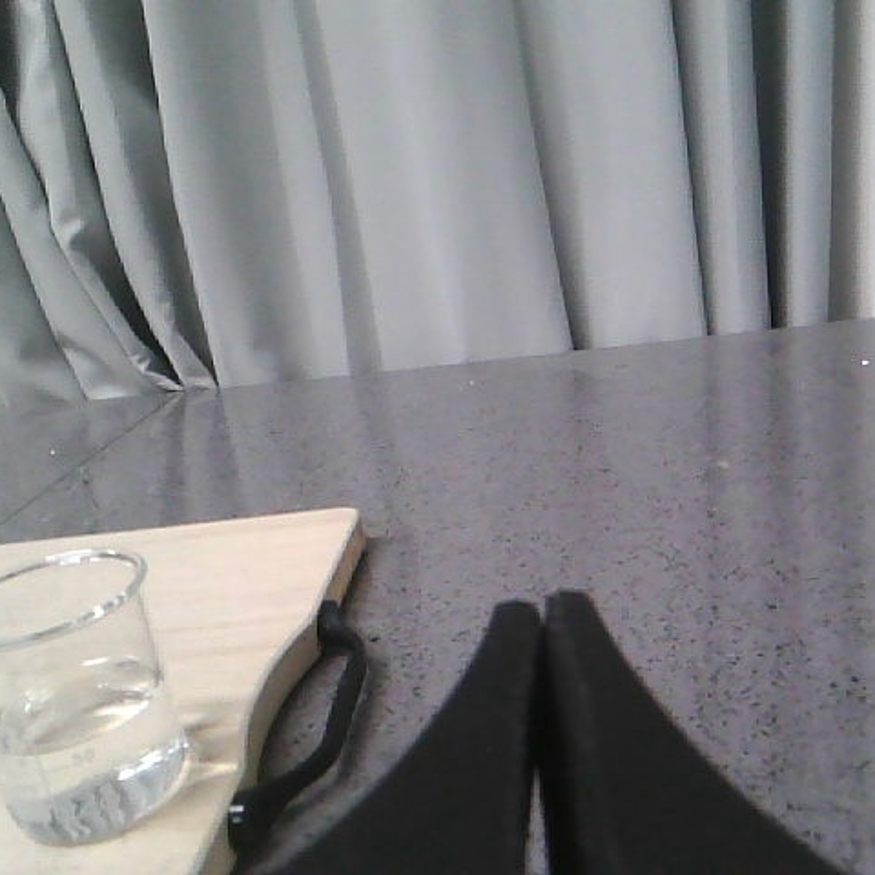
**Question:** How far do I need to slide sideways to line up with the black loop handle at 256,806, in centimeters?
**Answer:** left: 8 cm

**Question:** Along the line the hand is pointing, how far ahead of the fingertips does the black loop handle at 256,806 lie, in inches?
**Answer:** 4 in

